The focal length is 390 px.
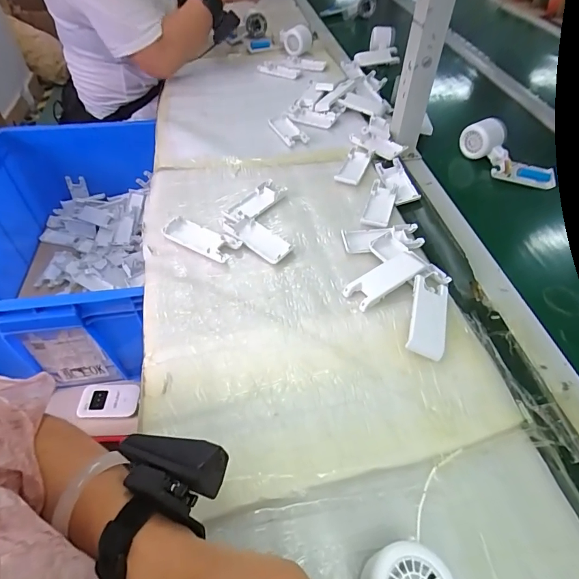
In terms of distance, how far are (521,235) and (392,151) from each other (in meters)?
0.264

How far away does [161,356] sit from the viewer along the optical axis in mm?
403

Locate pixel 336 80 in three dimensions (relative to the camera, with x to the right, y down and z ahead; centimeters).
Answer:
(10.2, -44.9, 83.7)

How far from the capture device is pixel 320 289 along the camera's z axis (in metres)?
0.477

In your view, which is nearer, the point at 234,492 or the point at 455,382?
the point at 234,492

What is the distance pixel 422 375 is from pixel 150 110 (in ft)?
2.953

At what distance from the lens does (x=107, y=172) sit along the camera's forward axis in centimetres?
89.9

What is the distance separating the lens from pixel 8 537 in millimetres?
192

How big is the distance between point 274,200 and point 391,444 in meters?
0.373

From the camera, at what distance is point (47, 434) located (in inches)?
12.00

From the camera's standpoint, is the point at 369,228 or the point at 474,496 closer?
the point at 474,496

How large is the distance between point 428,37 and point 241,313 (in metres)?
0.497

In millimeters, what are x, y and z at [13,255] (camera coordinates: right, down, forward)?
(-589, -72, 831)

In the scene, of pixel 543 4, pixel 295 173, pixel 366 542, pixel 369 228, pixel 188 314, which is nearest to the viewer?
pixel 366 542

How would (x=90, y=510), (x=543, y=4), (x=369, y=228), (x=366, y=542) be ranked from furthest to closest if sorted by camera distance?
1. (x=543, y=4)
2. (x=369, y=228)
3. (x=366, y=542)
4. (x=90, y=510)

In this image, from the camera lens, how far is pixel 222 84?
85.6cm

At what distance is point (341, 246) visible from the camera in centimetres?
53.3

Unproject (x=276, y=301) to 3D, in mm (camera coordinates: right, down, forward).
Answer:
(-15, 14, 465)

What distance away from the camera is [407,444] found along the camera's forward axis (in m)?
0.357

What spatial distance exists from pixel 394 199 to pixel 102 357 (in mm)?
522

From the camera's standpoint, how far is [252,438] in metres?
0.351

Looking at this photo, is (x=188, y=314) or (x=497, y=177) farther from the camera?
(x=497, y=177)

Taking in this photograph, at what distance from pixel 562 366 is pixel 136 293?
1.694 ft
